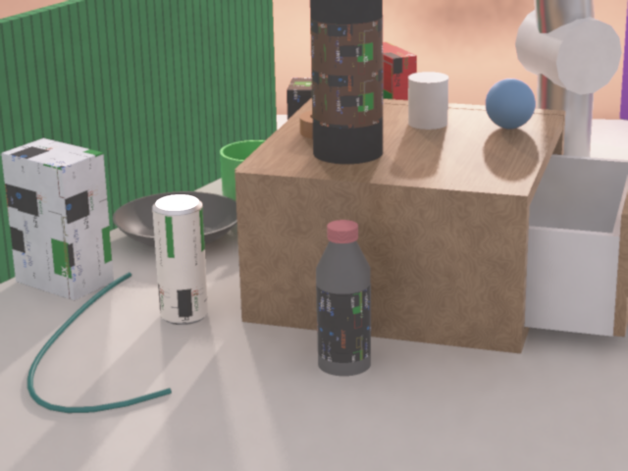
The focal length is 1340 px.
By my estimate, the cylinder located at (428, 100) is 1.52 m from the camera.
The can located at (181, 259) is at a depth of 1.43 m.
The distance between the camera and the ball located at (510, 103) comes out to 1.49 m.
